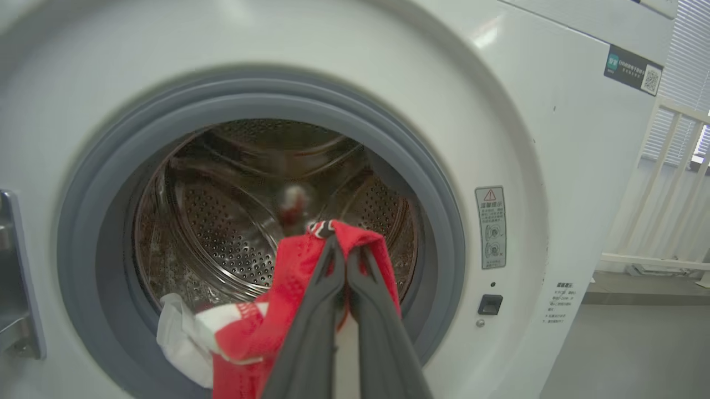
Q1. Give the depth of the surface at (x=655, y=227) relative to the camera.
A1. about 4.3 feet

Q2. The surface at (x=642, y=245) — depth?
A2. about 4.4 feet

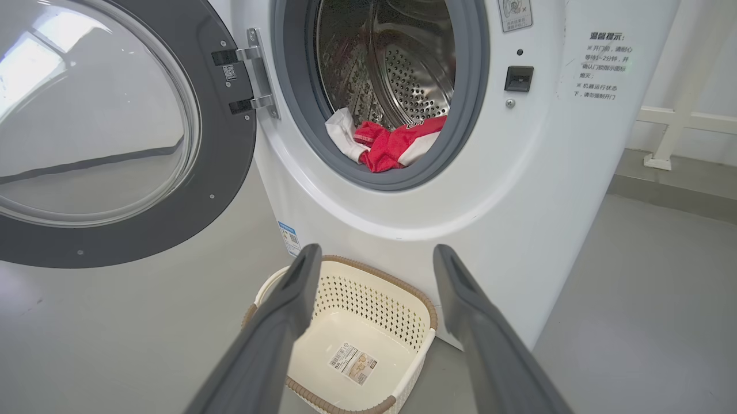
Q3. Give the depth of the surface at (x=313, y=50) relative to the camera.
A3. about 1.5 feet

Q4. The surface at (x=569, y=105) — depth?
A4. about 0.7 feet

